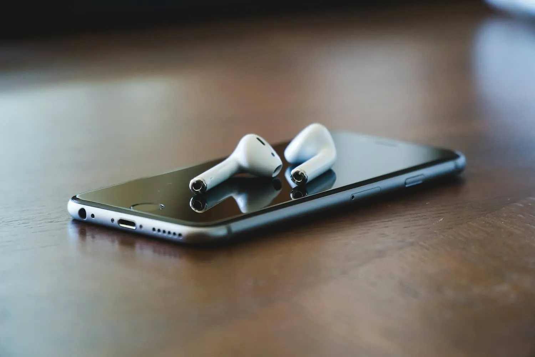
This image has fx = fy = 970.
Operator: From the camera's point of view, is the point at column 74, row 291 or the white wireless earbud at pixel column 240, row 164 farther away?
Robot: The white wireless earbud at pixel column 240, row 164 is further.
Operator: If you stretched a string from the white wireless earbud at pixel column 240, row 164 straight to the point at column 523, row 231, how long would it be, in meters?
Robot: They're about 0.100 m apart.
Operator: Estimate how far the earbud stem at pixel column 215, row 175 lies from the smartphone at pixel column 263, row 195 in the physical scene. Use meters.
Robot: That's roughly 0.020 m.
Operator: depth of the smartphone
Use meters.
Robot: Its depth is about 0.332 m.
